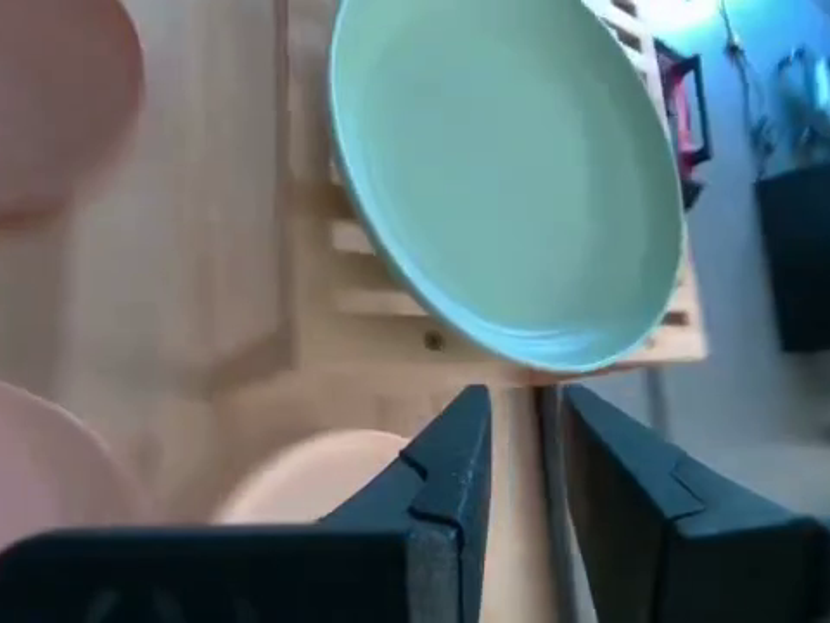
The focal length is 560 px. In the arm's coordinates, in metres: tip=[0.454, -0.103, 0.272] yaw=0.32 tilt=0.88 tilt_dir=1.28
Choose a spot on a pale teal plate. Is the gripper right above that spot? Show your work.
Pale teal plate: pixel (507, 161)
Going straight down, the gripper lands at: (228, 469)
Offset right in the image ≈ 0.075 m
Offset up in the image ≈ 0.141 m
Image right, in the arm's axes = (cos(yaw), sin(yaw)) = (cos(0.32), sin(0.32)) = (0.949, 0.315)
Image up, in the arm's axes = (-sin(yaw), cos(yaw)) = (-0.315, 0.949)
Move = offset right * image right + offset up * image up = 0.075 * (0.949, 0.315) + 0.141 * (-0.315, 0.949) = (0.027, 0.157) m
Goal = tip + move = (0.454, -0.103) + (0.027, 0.157) = (0.481, 0.054) m
Distance to move = sqrt(0.027^2 + 0.157^2) = 0.159 m
Lined up (within 0.02 m)? 0.159 >= 0.02, so no
